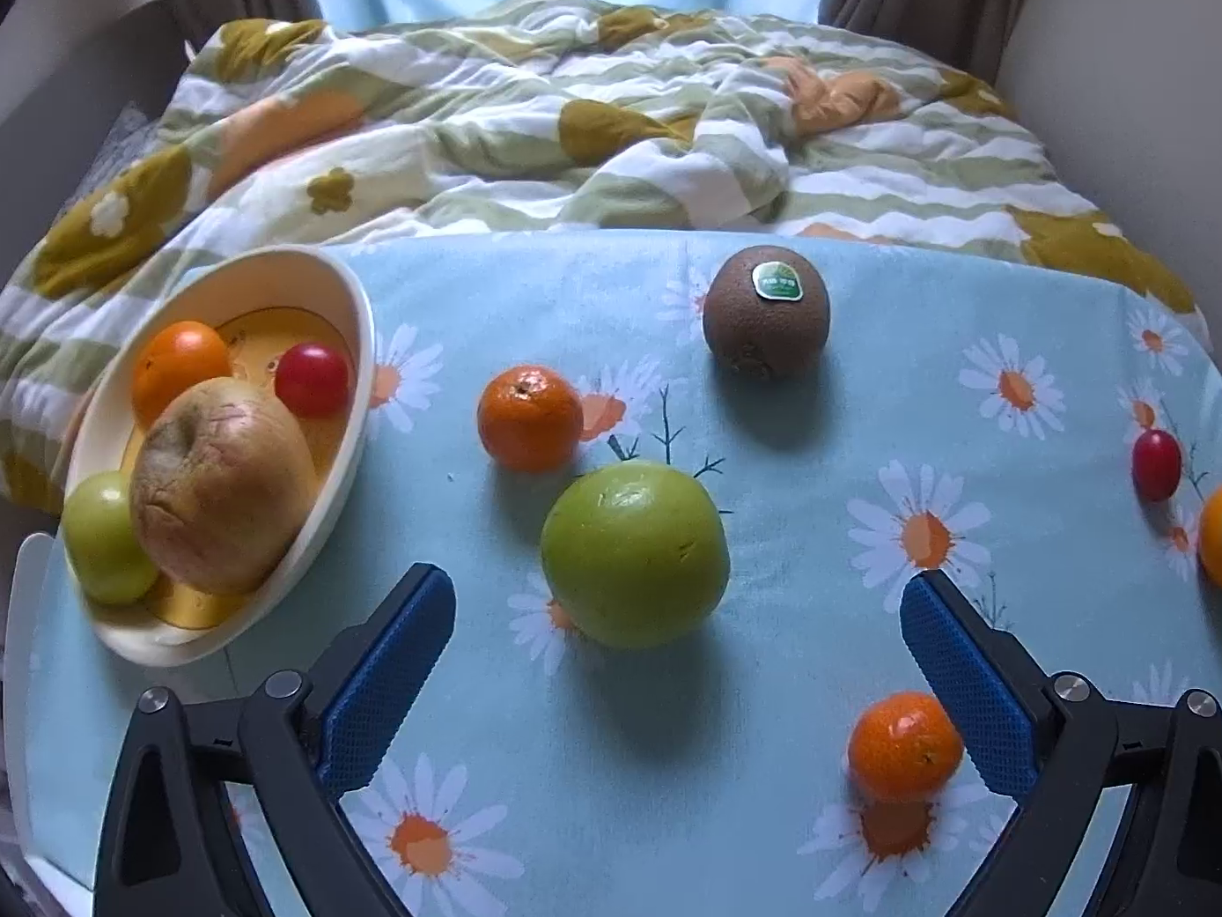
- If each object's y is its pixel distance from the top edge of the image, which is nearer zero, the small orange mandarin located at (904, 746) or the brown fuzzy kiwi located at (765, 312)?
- the brown fuzzy kiwi
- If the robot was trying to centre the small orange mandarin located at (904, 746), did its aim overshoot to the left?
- yes
